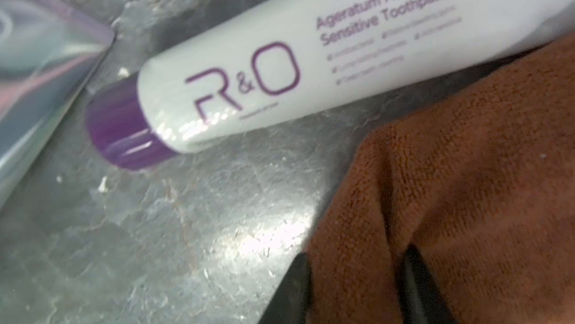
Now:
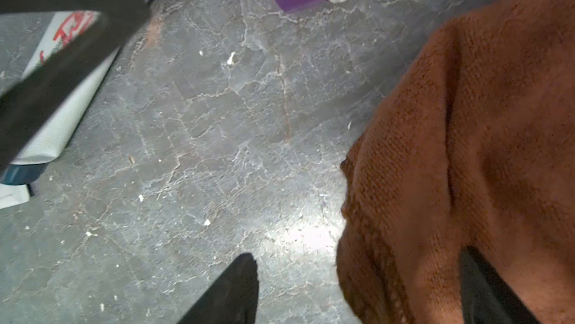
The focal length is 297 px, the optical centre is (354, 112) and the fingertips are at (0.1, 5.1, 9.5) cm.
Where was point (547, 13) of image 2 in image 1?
[485, 153]
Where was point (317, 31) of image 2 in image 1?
[212, 151]
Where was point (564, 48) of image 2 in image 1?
[505, 198]
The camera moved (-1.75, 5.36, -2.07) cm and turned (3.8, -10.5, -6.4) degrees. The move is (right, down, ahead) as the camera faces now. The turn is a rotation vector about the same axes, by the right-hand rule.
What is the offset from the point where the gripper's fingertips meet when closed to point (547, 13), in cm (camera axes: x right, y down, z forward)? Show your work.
Match in image 1: (485, 153)
Lens distortion: small
Without the rotation = (485, 153) rotated by (-3.8, 10.5, 6.4) degrees = (551, 198)
Parallax in y = 198 - 13 = 185 px
Pixels from centre = 198 - 112 = 86 px
Depth = (focal length * move down - pixels from centre * move ahead) / parallax = (297 * 5.36 - 86 * (-2.07)) / 185 = (1591.92 - (-178.02)) / 185 = 1769.94 / 185 = 9.6 cm
Right of the camera ~ 6.2 cm
Down from the camera ~ -3.0 cm
Offset = (right, down, depth) - fingertips = (6.2, -3.0, 9.6) - (0.1, 5.1, 9.5) = (6.1, -8.1, 0.1) cm
Between the fingers? no
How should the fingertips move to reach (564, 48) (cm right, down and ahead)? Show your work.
Match in image 1: (505, 198)
Lens distortion: small
Without the rotation = (505, 198) rotated by (-3.8, 10.5, 6.4) degrees = (573, 254)
Parallax in y = 254 - 48 = 206 px
Pixels from centre = 254 - 112 = 142 px
Depth = (focal length * move down - pixels from centre * move ahead) / parallax = (297 * 5.36 - 142 * (-2.07)) / 206 = (1591.92 - (-293.94)) / 206 = 1885.86 / 206 = 9.2 cm
Right of the camera ~ 6.5 cm
Down from the camera ~ -1.8 cm
Offset = (right, down, depth) - fingertips = (6.5, -1.8, 9.2) - (0.1, 5.1, 9.5) = (6.4, -6.9, -0.3) cm
Between the fingers? no
